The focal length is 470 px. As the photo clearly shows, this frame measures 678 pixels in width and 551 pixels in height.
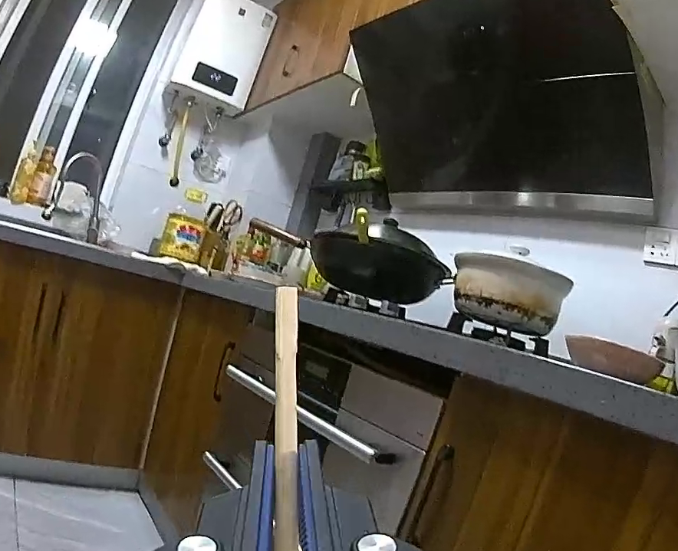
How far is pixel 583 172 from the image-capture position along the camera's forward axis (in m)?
1.000

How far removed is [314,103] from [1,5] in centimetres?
136.2

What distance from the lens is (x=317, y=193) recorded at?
189.4 cm

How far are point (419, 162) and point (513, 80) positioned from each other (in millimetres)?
431

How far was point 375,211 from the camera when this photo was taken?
5.510 feet

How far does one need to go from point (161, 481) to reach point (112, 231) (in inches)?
39.34

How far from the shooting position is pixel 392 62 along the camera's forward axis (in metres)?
1.327

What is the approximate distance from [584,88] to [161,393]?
1.466 meters

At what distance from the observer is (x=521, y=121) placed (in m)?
1.086

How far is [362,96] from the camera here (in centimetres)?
153.6

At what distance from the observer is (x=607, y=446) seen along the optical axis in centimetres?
41.6

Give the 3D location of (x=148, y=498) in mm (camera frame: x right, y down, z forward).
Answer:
(-604, 706, 1299)

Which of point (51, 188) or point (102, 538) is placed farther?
point (51, 188)

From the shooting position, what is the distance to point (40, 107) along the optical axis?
1.646 m

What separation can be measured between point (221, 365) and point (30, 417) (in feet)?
2.186

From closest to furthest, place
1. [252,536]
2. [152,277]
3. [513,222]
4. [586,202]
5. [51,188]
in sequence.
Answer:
[252,536]
[586,202]
[513,222]
[152,277]
[51,188]

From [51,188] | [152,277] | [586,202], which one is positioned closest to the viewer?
[586,202]

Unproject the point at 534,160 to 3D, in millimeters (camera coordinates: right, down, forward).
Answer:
(495, -301, 1103)

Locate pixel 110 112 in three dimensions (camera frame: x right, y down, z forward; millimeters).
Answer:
(-986, -765, 1847)

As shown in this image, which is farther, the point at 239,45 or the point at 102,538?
the point at 239,45

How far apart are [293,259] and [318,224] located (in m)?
0.223

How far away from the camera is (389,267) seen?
3.603 feet

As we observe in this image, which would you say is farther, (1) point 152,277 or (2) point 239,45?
(2) point 239,45
